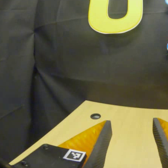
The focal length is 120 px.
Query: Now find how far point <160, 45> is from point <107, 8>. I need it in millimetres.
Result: Approximately 361 mm
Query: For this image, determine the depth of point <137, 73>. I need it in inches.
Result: Approximately 22.4 in
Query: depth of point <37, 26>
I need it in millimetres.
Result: Approximately 854 mm
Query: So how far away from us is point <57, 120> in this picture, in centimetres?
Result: Approximately 107.8 cm
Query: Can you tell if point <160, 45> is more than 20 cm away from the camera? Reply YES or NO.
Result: YES
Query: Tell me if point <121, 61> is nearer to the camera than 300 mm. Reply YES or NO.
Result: NO
